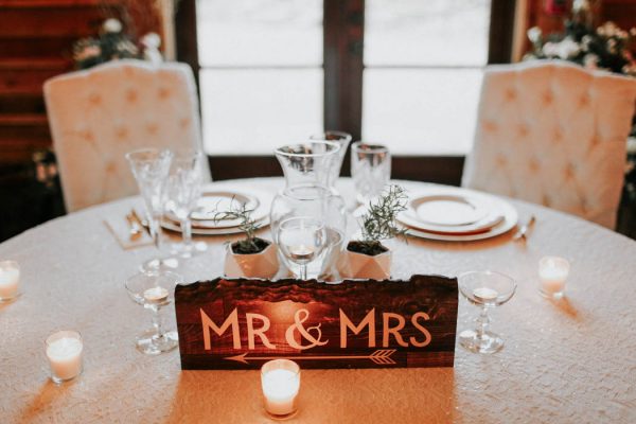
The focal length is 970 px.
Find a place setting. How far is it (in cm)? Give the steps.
Pixel: (457, 215)
Opposite edges: (401, 213), (517, 217)
Apparent size = √((517 − 401)² + (217 − 213)²) = 116 px
Physical size ≈ 26.7 cm
Depth = focal length × physical size / apparent size = 970 × 26.7 / 116 = 223.3 cm
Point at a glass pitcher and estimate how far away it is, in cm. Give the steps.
Pixel: (311, 199)
Opposite edges: (303, 143), (322, 279)
Apparent size = √((322 − 303)² + (279 − 143)²) = 137 px
Physical size ≈ 26.4 cm
Depth = focal length × physical size / apparent size = 970 × 26.4 / 137 = 186.9 cm
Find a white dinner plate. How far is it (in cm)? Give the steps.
Pixel: (472, 231)
Opposite edges: (399, 221), (517, 214)
Apparent size = √((517 − 399)² + (221 − 214)²) = 118 px
Physical size ≈ 26.4 cm
Depth = focal length × physical size / apparent size = 970 × 26.4 / 118 = 217.0 cm
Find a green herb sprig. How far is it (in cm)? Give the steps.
Pixel: (384, 216)
Opposite edges: (369, 244), (401, 187)
Apparent size = √((401 − 369)² + (244 − 187)²) = 65 px
Physical size ≈ 12.3 cm
Depth = focal length × physical size / apparent size = 970 × 12.3 / 65 = 183.6 cm
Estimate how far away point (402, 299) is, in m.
1.670
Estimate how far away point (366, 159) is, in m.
2.219
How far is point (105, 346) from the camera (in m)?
1.747
